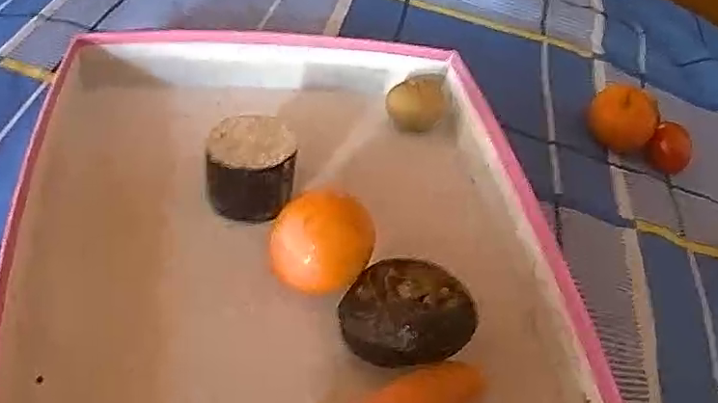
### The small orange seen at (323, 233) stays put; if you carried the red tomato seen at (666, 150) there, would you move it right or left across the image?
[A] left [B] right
A

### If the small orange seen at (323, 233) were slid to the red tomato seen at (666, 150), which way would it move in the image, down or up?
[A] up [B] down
A

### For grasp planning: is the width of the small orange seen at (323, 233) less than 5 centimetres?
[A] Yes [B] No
A

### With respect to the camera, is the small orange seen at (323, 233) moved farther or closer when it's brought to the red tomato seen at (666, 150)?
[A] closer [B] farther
B

